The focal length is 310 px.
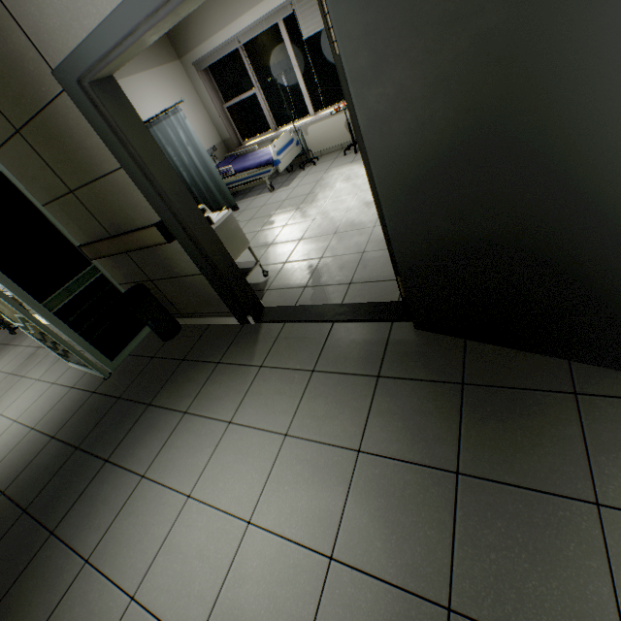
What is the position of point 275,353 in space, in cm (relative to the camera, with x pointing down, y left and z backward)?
(36, 30, -261)

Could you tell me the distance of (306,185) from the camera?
18.5ft

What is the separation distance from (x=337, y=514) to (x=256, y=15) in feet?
24.1

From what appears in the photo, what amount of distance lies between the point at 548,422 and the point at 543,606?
2.35 feet

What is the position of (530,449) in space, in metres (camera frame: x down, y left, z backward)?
(0.64, -1.01, -1.43)

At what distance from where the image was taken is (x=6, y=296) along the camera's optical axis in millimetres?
2693

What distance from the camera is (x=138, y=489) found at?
84.2 inches

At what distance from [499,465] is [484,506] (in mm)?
201

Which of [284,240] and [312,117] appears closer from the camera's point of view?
[284,240]

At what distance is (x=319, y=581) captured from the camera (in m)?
1.38

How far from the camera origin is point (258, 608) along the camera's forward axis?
54.9 inches

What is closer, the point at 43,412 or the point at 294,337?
the point at 294,337

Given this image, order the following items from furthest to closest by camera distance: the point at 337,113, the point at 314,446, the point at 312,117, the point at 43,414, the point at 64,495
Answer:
the point at 312,117
the point at 337,113
the point at 43,414
the point at 64,495
the point at 314,446

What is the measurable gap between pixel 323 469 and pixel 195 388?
1.44m

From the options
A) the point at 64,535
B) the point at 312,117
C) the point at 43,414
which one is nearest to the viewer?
the point at 64,535

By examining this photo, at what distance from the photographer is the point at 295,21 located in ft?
17.8

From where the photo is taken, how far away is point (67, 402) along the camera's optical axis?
336cm

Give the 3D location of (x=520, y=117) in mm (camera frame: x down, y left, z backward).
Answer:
(-650, -709, -1048)

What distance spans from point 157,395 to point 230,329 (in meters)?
0.88

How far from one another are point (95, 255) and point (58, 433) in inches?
69.6

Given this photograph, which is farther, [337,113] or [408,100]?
[337,113]

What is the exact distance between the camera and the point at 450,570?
1.25 metres

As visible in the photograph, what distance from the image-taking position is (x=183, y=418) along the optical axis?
2.47 meters
